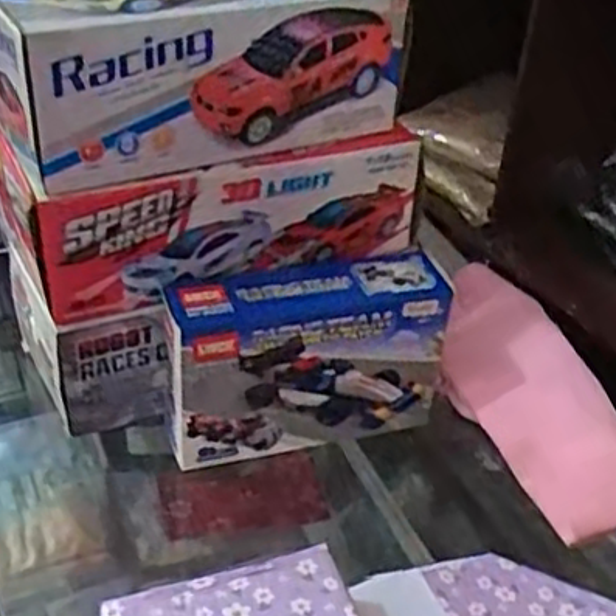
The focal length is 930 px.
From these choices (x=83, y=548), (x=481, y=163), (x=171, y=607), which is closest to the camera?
(x=171, y=607)

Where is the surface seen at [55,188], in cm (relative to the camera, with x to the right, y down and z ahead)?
(-11.2, -5.3, 41.8)

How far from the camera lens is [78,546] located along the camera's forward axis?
2.029 ft

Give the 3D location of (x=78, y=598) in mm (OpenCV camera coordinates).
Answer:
(-137, 173, 550)

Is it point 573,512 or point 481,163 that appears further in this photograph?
point 481,163

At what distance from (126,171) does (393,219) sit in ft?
0.519

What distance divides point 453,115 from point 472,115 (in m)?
0.020

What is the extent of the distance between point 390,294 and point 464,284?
11.4 centimetres

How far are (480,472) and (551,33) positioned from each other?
456 millimetres

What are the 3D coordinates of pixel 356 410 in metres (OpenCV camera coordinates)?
(0.026, 0.056, 0.504)

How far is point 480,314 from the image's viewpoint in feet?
1.866

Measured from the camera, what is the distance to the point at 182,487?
74.4 centimetres

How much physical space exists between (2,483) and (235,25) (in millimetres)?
384

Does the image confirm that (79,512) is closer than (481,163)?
Yes

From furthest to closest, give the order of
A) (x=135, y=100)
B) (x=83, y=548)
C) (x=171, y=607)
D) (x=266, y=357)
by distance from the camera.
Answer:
1. (x=83, y=548)
2. (x=266, y=357)
3. (x=135, y=100)
4. (x=171, y=607)

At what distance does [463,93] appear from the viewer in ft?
3.406

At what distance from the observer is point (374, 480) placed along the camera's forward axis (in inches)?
34.49

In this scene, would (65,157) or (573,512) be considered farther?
(573,512)

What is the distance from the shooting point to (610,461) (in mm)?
473

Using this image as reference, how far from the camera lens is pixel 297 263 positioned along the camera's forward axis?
0.500m

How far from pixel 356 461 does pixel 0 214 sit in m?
0.416

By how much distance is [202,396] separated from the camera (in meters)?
0.462

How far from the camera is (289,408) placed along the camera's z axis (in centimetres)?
48.6
